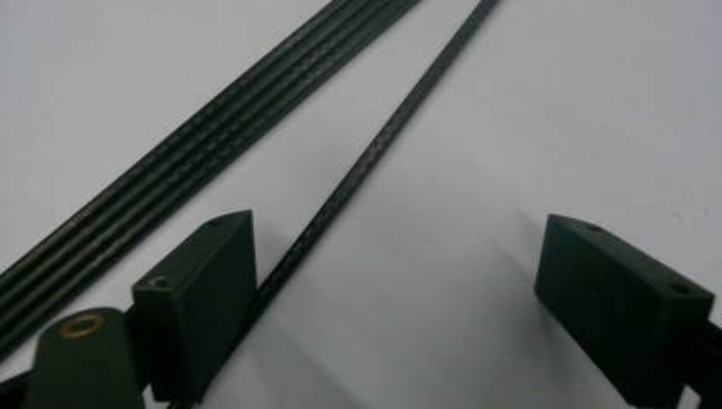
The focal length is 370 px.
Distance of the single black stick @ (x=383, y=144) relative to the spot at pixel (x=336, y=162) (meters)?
0.017
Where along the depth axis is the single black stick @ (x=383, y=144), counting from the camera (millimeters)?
123
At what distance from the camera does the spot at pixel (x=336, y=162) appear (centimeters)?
12.0
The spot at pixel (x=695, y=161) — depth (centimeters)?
12.1
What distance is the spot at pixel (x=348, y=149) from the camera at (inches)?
4.8
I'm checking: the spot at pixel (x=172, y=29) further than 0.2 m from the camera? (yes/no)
No
